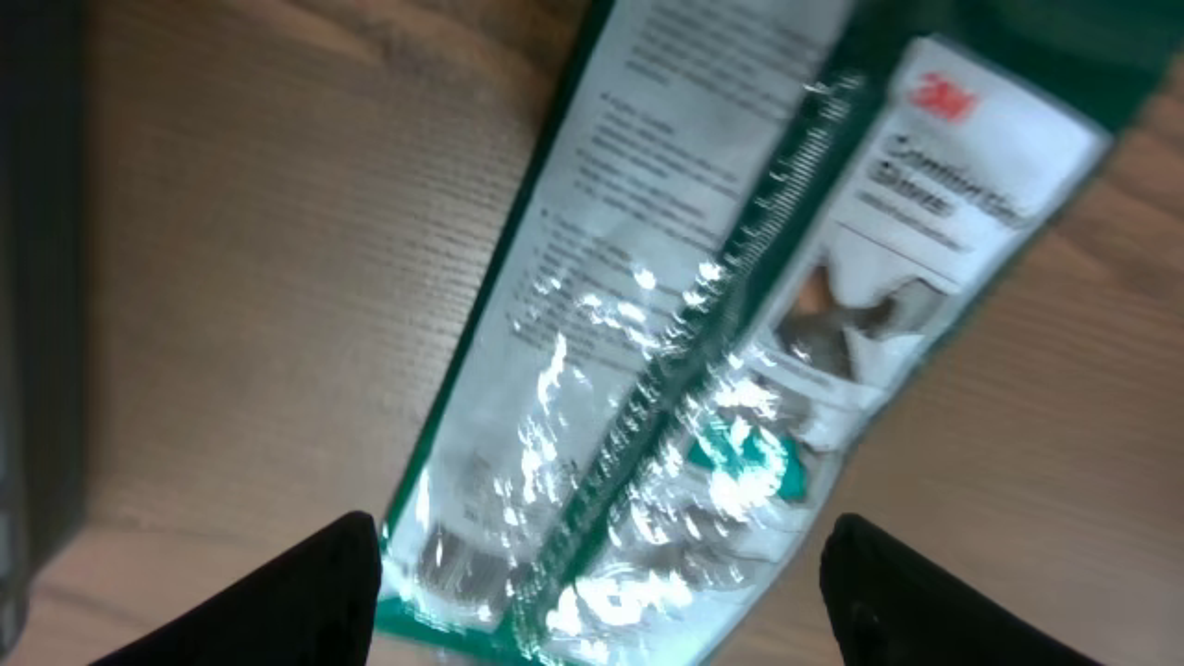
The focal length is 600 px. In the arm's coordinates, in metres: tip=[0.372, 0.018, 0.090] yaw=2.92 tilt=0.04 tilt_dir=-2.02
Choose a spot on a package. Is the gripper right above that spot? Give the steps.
Package: pixel (811, 156)
Where the gripper would land: (591, 325)
Gap right in the image: about 0.055 m
Gap up in the image: about 0.049 m
Image right, in the arm's axes = (cos(yaw), sin(yaw)) = (cos(2.92), sin(2.92)) = (-0.976, 0.220)
Image up, in the arm's axes = (-sin(yaw), cos(yaw)) = (-0.220, -0.976)
Move = gap right * image right + gap up * image up = 0.055 * (-0.976, 0.220) + 0.049 * (-0.220, -0.976) = (-0.064, -0.036) m
New position = tip + move = (0.372, 0.018) + (-0.064, -0.036) = (0.308, -0.018) m
Length of the move = sqrt((-0.064)^2 + (-0.036)^2) = 0.073 m
Lined up (within 0.02 m)? 0.073 >= 0.02, so no
